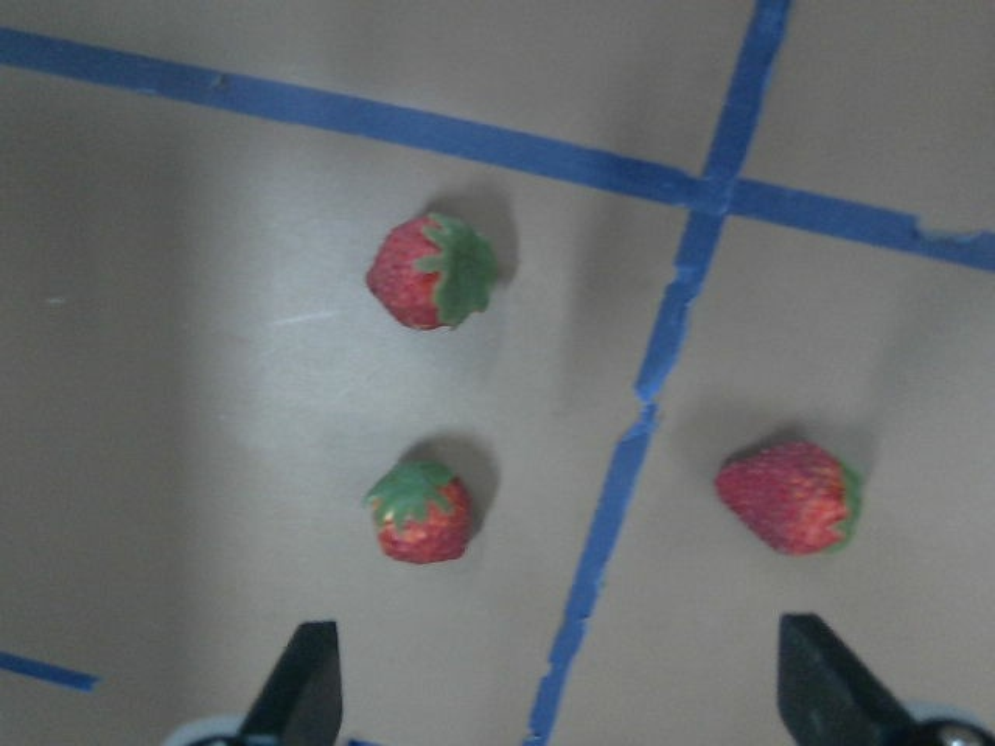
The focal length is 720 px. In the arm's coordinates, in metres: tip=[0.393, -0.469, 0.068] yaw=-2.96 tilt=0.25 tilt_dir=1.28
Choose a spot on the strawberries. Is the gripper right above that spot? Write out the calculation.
Strawberries: at (432, 272)
Where the gripper would land: (565, 482)
Offset right in the picture ≈ -0.031 m
Offset up in the picture ≈ 0.074 m
Picture right, in the arm's axes = (cos(yaw), sin(yaw)) = (cos(-2.96), sin(-2.96)) = (-0.984, -0.181)
Picture up, in the arm's axes = (-sin(yaw), cos(yaw)) = (0.181, -0.984)
Move = offset right * picture right + offset up * picture up = -0.031 * (-0.984, -0.181) + 0.074 * (0.181, -0.984) = (0.044, -0.067) m
Target = tip + move = (0.393, -0.469) + (0.044, -0.067) = (0.437, -0.536) m
Length of the move = sqrt(0.044^2 + (-0.067)^2) = 0.080 m
Lined up (within 0.02 m)? 0.080 >= 0.02, so no
